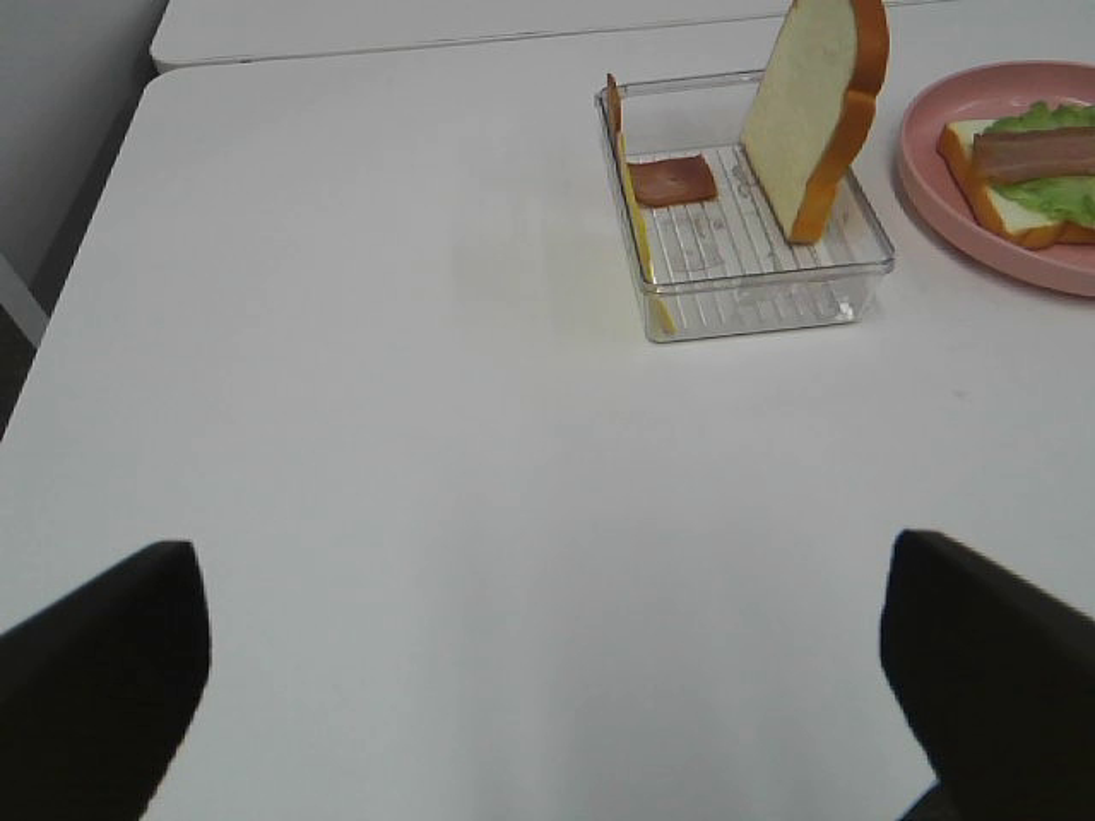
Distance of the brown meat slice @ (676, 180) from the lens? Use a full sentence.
The brown meat slice @ (676, 180) has a depth from the camera of 55.5 centimeters.
